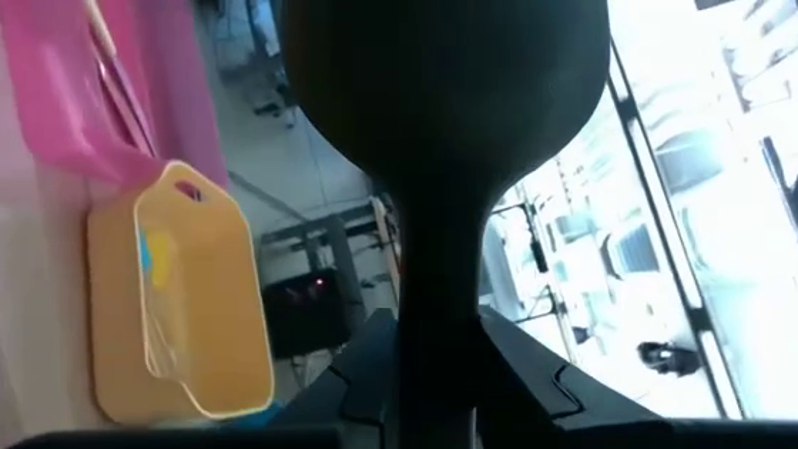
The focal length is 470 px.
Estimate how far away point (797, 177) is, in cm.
271.0
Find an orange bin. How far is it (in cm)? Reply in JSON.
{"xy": [181, 358], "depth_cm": 43.0}
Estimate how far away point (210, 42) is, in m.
3.164
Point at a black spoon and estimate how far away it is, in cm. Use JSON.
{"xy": [448, 86], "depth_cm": 8.5}
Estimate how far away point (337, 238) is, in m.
3.273
